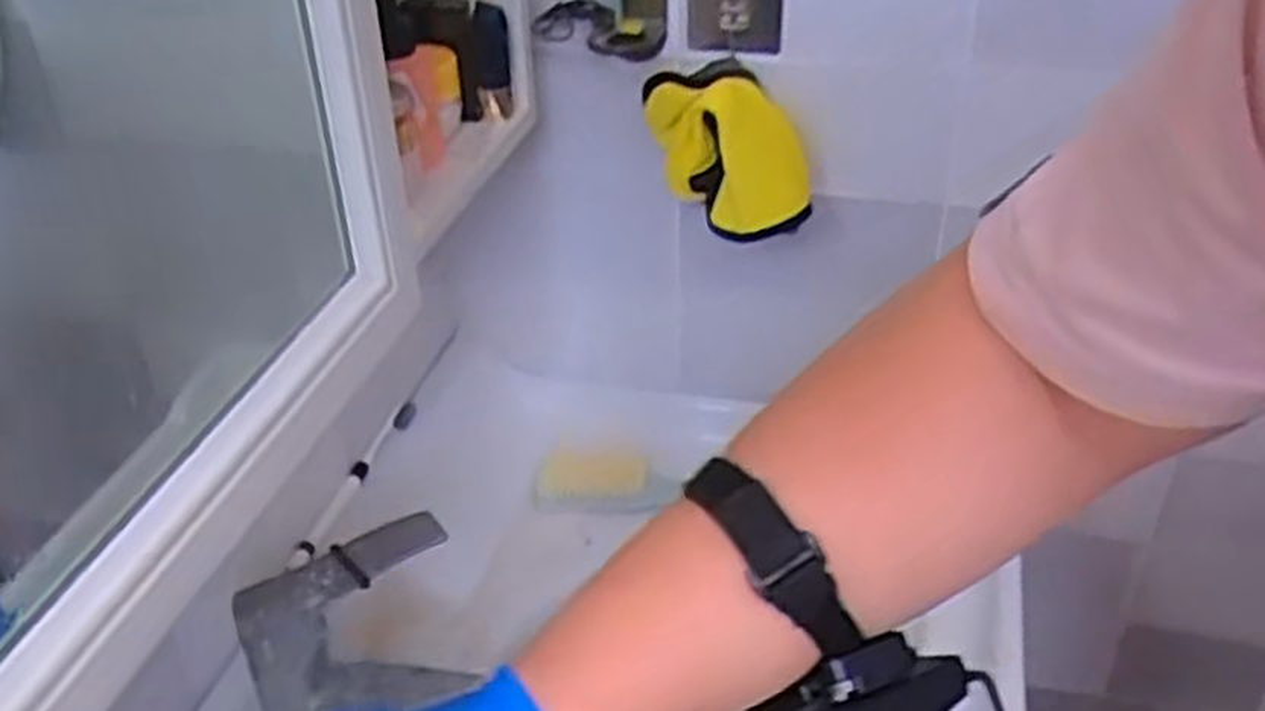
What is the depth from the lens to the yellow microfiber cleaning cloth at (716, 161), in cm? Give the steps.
Edges: (702, 67), (761, 239)
Real span parallel to the image plane ≈ 13.9 cm
Apparent span = √((761 - 702)² + (239 - 67)²) = 182 px
Focal length ≈ 1170 px
Depth = focal length × real span / apparent span = 1170 × 13.9 / 182 = 89.4 cm
